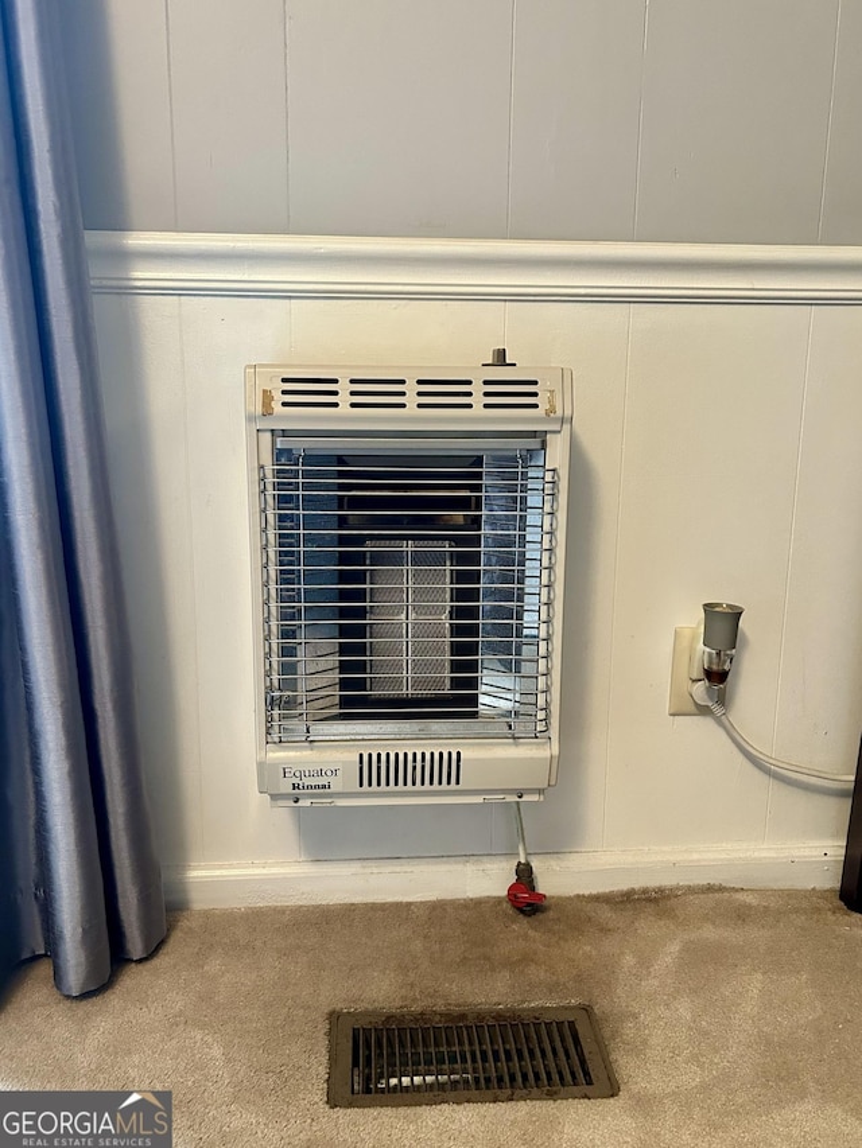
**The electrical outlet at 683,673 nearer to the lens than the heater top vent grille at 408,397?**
nope

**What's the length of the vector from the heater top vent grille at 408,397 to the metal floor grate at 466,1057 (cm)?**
around 76.3 cm

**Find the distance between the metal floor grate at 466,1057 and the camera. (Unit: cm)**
around 141.1 cm

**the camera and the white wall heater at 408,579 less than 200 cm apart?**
yep

